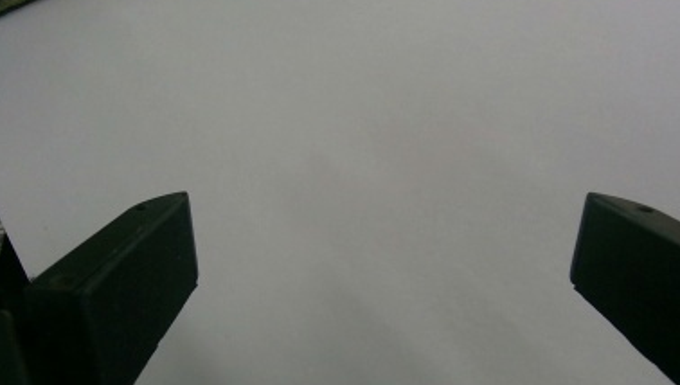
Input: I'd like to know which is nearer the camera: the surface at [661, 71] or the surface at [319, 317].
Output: The surface at [319, 317].
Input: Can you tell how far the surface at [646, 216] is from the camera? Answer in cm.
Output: 7.7 centimetres.
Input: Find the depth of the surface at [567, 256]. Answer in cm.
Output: 20.2 centimetres.
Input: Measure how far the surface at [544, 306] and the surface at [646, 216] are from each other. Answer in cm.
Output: 13.2 centimetres.
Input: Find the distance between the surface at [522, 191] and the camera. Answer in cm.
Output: 22.0 centimetres.
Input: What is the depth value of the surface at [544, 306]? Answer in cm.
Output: 19.2 centimetres.
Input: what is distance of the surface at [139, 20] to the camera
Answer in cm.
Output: 31.0 centimetres.
